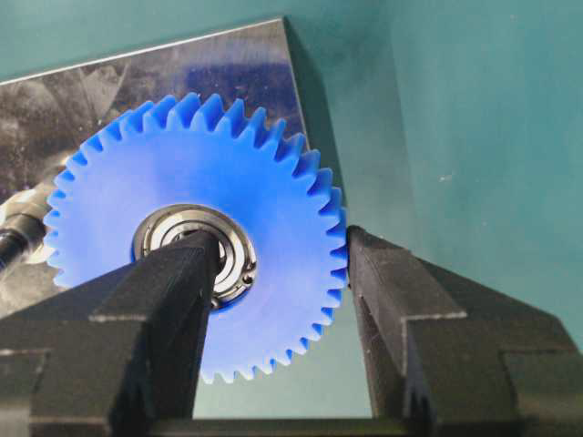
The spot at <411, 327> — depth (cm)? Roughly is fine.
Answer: 9 centimeters
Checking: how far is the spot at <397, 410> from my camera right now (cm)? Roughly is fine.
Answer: 11 centimeters
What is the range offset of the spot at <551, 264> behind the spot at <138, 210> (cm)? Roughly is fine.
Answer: 11 centimeters
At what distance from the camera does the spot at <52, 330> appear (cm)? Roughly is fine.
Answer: 9 centimeters
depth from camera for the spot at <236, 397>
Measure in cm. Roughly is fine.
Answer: 31 centimeters
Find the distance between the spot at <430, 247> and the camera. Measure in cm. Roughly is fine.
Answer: 26 centimeters
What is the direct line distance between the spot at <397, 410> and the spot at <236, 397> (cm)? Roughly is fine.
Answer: 20 centimeters
